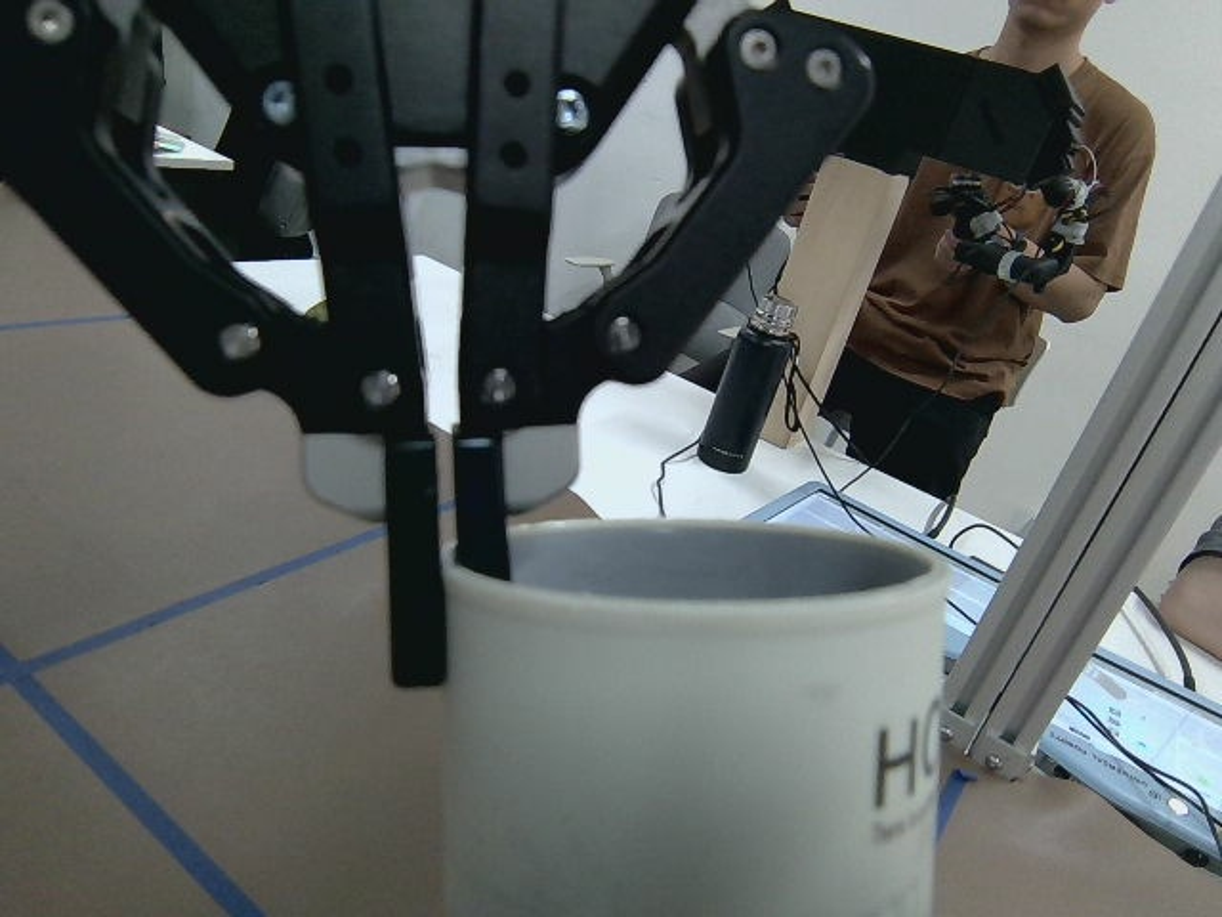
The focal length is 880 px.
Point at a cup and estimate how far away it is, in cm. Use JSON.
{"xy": [694, 707], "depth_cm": 11.6}
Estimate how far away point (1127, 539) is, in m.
0.49
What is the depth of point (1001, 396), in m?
1.53
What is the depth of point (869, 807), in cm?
12.4
